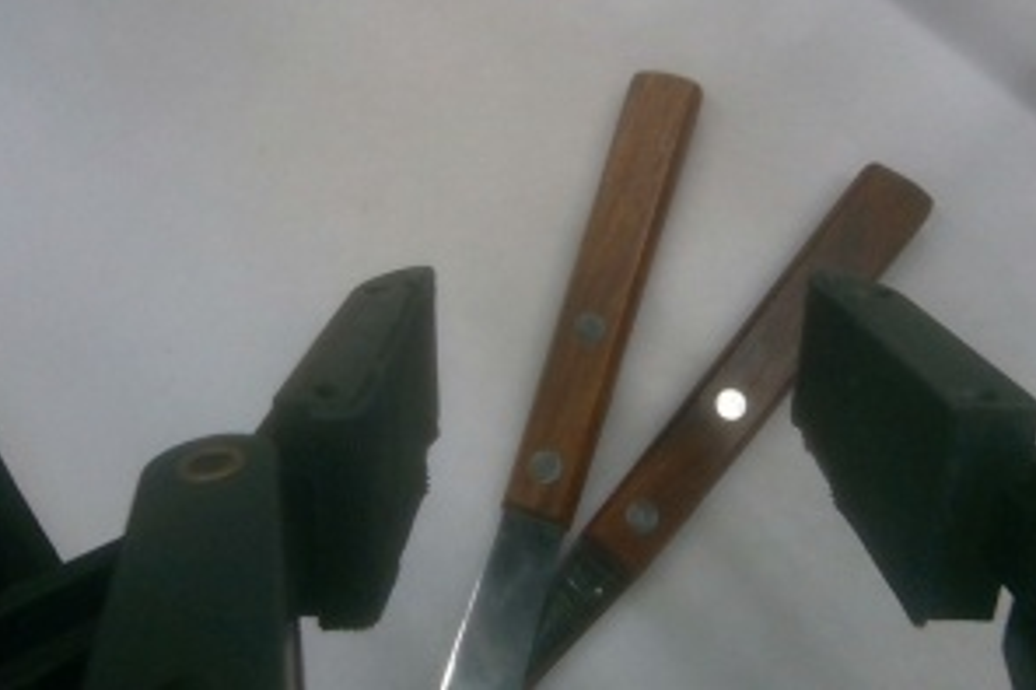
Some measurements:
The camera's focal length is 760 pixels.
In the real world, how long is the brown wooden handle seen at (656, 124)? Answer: 9.6 cm
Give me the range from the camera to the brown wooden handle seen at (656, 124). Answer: 16.3 cm
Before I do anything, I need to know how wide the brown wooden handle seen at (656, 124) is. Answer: 1.4 cm
